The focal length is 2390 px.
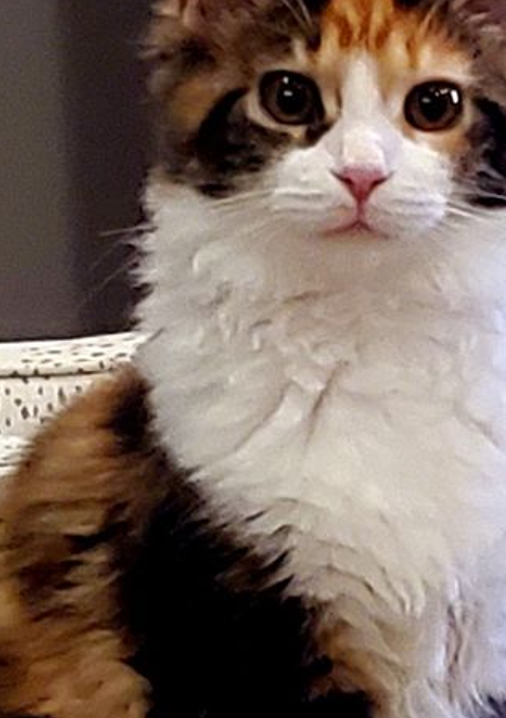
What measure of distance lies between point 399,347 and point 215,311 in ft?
0.26

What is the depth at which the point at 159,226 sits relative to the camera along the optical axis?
41.3 inches

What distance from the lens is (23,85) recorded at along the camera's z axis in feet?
12.0

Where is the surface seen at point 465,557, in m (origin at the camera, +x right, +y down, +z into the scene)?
(0.09, 0.08, 0.96)

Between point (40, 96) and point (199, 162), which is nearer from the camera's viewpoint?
point (199, 162)

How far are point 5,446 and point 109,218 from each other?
7.06 ft

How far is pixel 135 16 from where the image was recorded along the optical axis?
3.73 metres

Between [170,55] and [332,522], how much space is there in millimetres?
230

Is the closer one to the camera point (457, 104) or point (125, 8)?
point (457, 104)

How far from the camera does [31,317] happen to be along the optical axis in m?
3.72

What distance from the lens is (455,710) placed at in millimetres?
964

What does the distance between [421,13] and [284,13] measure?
0.06 metres

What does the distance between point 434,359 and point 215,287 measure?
10 cm

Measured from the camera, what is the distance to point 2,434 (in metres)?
1.92

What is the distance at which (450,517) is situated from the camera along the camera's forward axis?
0.96 m

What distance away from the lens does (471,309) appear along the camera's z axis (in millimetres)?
1007

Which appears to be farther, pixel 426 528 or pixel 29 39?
pixel 29 39

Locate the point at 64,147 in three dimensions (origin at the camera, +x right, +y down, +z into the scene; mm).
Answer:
(-288, -323, 3709)

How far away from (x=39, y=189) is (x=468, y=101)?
2.72 m

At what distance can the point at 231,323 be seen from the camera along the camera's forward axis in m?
1.00

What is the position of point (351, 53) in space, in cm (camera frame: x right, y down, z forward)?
(4, -12, 97)
